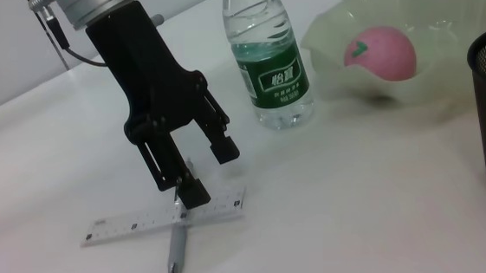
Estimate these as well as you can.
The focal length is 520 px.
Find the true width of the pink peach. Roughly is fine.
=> 6 cm
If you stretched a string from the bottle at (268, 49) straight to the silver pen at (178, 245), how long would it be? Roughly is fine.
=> 18 cm
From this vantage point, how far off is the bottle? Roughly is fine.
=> 47 cm
